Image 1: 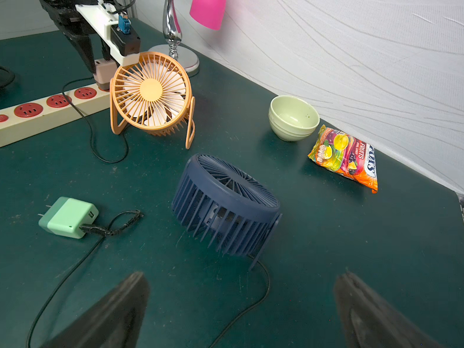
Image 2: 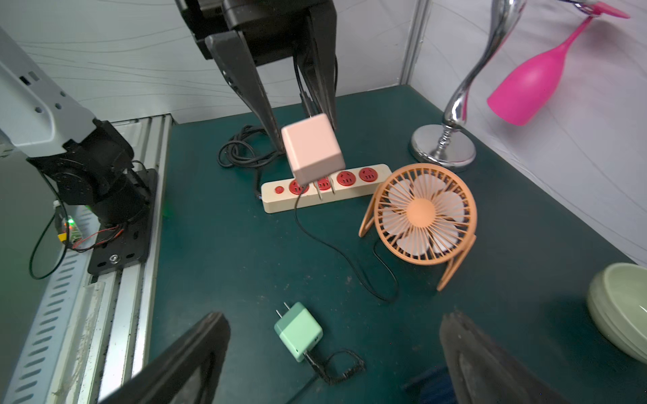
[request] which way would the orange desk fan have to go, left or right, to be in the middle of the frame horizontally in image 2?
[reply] left
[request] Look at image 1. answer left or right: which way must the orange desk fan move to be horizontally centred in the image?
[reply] right
